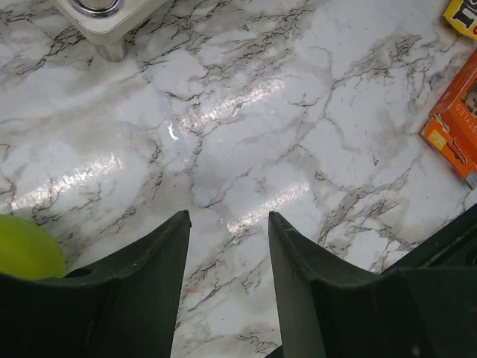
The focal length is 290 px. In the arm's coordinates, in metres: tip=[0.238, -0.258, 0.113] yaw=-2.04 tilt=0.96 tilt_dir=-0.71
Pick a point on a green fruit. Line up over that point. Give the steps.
Green fruit: pixel (32, 255)
Going straight down, the gripper lands at: (195, 210)
Gap right in the image ≈ -0.103 m
Gap up in the image ≈ -0.023 m
Image right, in the arm's axes = (cos(yaw), sin(yaw)) = (cos(-2.04), sin(-2.04)) = (-0.452, -0.892)
Image up, in the arm's axes = (-sin(yaw), cos(yaw)) = (0.892, -0.452)
Move = gap right * image right + gap up * image up = -0.103 * (-0.452, -0.892) + (-0.023) * (0.892, -0.452) = (0.026, 0.102) m
Goal = tip + move = (0.238, -0.258) + (0.026, 0.102) = (0.264, -0.156) m
Distance to move = sqrt(0.026^2 + 0.102^2) = 0.105 m
Already lined up (within 0.02 m)? 0.105 >= 0.02, so no
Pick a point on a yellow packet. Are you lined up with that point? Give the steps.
Yellow packet: pixel (460, 11)
Going straight down, the gripper lands at: (195, 210)
Gap right in the image ≈ 0.291 m
Gap up in the image ≈ 0.215 m
Image right, in the arm's axes = (cos(yaw), sin(yaw)) = (cos(-2.04), sin(-2.04)) = (-0.452, -0.892)
Image up, in the arm's axes = (-sin(yaw), cos(yaw)) = (0.892, -0.452)
Move = gap right * image right + gap up * image up = 0.291 * (-0.452, -0.892) + 0.215 * (0.892, -0.452) = (0.060, -0.357) m
Goal = tip + move = (0.238, -0.258) + (0.060, -0.357) = (0.298, -0.615) m
Distance to move = sqrt(0.060^2 + (-0.357)^2) = 0.362 m
Lined up (within 0.02 m)? 0.362 >= 0.02, so no
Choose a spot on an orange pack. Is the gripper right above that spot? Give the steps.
Orange pack: pixel (449, 130)
Going straight down, the gripper lands at: (195, 210)
Gap right in the image ≈ 0.274 m
Gap up in the image ≈ 0.082 m
Image right, in the arm's axes = (cos(yaw), sin(yaw)) = (cos(-2.04), sin(-2.04)) = (-0.452, -0.892)
Image up, in the arm's axes = (-sin(yaw), cos(yaw)) = (0.892, -0.452)
Move = gap right * image right + gap up * image up = 0.274 * (-0.452, -0.892) + 0.082 * (0.892, -0.452) = (-0.051, -0.281) m
Goal = tip + move = (0.238, -0.258) + (-0.051, -0.281) = (0.187, -0.539) m
Distance to move = sqrt((-0.051)^2 + (-0.281)^2) = 0.286 m
Lined up (within 0.02 m)? 0.286 >= 0.02, so no
